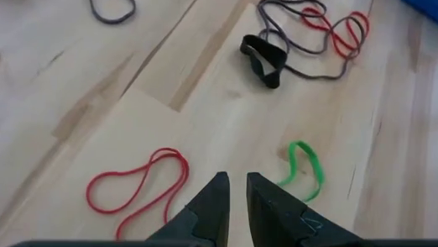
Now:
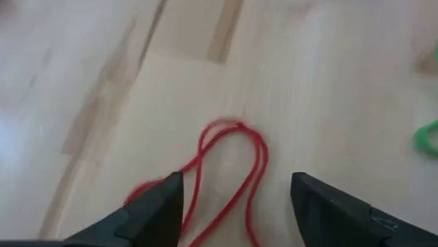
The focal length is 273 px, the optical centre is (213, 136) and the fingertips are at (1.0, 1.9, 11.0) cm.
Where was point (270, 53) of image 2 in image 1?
[208, 116]
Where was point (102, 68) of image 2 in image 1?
[96, 84]
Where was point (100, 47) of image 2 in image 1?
[98, 67]
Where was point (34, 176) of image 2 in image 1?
[25, 144]
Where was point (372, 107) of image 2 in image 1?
[251, 166]
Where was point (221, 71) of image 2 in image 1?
[175, 117]
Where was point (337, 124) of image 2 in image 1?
[230, 170]
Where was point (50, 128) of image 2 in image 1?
[45, 114]
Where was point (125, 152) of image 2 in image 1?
[99, 147]
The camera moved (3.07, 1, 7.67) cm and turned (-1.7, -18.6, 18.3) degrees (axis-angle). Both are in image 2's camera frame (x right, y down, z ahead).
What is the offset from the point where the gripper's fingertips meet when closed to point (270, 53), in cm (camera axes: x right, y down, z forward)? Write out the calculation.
In image 1: (208, 116)
Lens distortion: small
Corrected for the turn = (208, 116) rotated by (1.7, 18.6, -18.3) degrees = (290, 95)
Shift in y = 95 − 53 = 42 px
Pixels from centre = 95 − 136 = -41 px
Depth = (focal length × move down − pixels from centre × move ahead) / shift = (273 × 1 − (-41) × 7.67) / 42 = (273 − (-314.47)) / 42 = 587.47 / 42 = 14.0 cm
Right of the camera = (x − centre x) × depth / focal length = (270 − 213) × 14.0 / 273 = 2.9 cm
Down from the camera = (y − centre y) × depth / focal length = (53 − 136) × 14.0 / 273 = -4.3 cm
From the fingertips = (right, down, depth) − fingertips = (2.9, -4.3, 14.0) − (1.0, 1.9, 11.0) = (1.9, -6.2, 3.0) cm
If I closed now, would that point be between the fingertips? no
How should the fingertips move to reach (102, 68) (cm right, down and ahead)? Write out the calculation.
In image 1: (96, 84)
Lens distortion: small
Corrected for the turn = (96, 84) rotated by (1.7, 18.6, -18.3) degrees = (179, 103)
Shift in x = 179 − 102 = 77 px
Pixels from centre = 179 − 213 = -34 px
Depth = (focal length × move right − pixels from centre × move ahead) / shift = (273 × 3.07 − (-34) × 7.67) / 77 = (838.11 − (-260.78)) / 77 = 1098.89 / 77 = 14.3 cm
Right of the camera = (x − centre x) × depth / focal length = (102 − 213) × 14.3 / 273 = -5.8 cm
Down from the camera = (y − centre y) × depth / focal length = (68 − 136) × 14.3 / 273 = -3.6 cm
From the fingertips = (right, down, depth) − fingertips = (-5.8, -3.6, 14.3) − (1.0, 1.9, 11.0) = (-6.8, -5.5, 3.3) cm
If I closed now, would that point be between the fingertips? no
